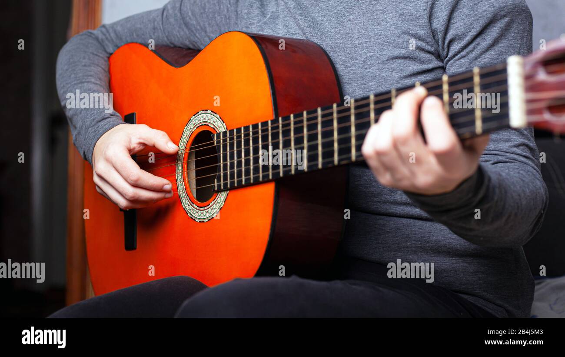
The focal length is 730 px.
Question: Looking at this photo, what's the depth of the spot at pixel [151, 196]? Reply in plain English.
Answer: About 937 millimeters from the camera.

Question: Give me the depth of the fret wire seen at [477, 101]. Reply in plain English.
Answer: The fret wire seen at [477, 101] sits about 610 millimeters away.

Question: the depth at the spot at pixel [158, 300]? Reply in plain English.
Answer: The spot at pixel [158, 300] sits about 804 millimeters away.

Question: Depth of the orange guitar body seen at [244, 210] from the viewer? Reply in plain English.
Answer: Maybe 813 millimeters.

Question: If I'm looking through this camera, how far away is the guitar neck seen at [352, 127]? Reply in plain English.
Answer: The camera is 697 millimeters from the guitar neck seen at [352, 127].

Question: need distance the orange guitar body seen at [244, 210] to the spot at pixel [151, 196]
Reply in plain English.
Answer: Roughly 178 millimeters in a straight line.

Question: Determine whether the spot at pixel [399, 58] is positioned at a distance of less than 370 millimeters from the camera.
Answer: no

